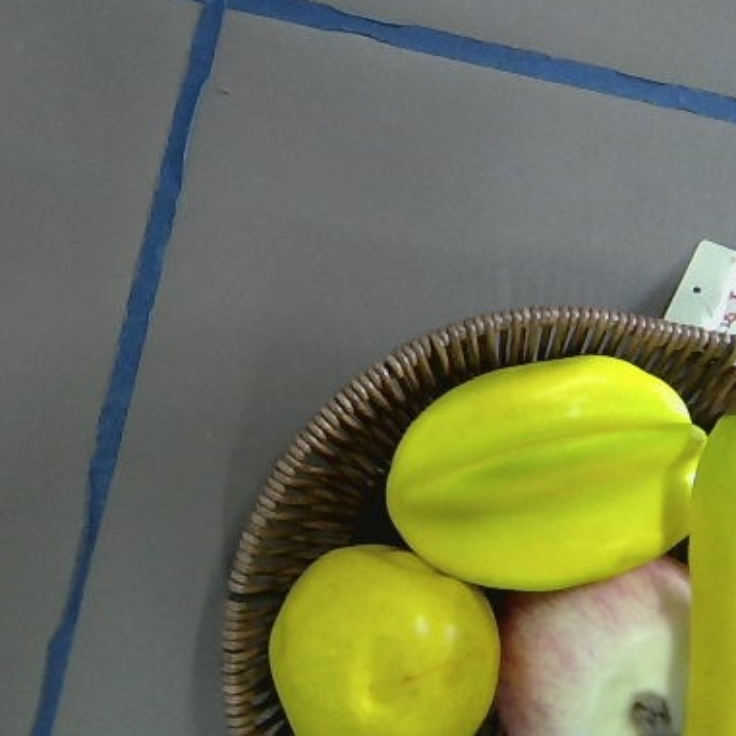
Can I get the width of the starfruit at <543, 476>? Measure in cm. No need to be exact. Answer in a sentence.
The physical width of the starfruit at <543, 476> comes out to 10 cm.
